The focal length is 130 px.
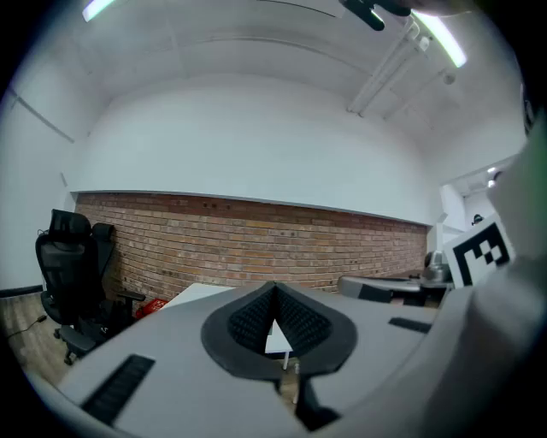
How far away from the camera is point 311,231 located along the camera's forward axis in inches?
41.97

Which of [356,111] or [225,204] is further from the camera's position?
[356,111]

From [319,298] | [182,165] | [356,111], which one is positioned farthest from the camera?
[356,111]

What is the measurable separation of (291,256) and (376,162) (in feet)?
4.572

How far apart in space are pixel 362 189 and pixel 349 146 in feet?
1.556

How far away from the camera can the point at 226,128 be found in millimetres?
941

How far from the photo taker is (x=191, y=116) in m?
0.914

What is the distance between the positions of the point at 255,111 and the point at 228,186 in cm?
81.0

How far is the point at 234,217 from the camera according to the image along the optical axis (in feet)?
3.251

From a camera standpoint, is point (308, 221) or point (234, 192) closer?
point (234, 192)

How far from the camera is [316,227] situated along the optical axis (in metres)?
1.078

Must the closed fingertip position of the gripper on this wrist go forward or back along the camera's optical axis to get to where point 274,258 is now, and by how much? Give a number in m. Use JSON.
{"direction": "forward", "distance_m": 0.879}

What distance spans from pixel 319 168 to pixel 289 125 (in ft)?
1.639

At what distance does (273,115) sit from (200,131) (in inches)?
27.09

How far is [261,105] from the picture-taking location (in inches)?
40.62

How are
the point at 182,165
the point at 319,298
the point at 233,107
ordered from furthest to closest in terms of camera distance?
the point at 233,107, the point at 182,165, the point at 319,298

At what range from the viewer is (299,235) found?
1046 mm

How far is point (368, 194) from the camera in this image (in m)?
1.059

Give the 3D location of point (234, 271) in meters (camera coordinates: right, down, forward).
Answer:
(-0.299, 0.405, 0.930)

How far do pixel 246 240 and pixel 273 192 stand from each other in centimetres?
42.6

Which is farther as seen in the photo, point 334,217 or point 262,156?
point 334,217

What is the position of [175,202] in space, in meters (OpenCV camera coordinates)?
(-0.828, -0.142, 0.936)

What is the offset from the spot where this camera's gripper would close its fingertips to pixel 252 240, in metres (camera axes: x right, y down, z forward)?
(-0.171, 0.116, 0.876)

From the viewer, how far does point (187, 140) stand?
87.8 centimetres

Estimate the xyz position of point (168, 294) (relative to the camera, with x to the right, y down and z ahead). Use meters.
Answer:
(-0.879, 0.636, 0.813)

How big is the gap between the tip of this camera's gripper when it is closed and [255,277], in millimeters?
939

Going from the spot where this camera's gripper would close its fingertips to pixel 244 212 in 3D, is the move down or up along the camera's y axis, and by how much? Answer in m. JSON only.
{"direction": "up", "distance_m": 0.105}
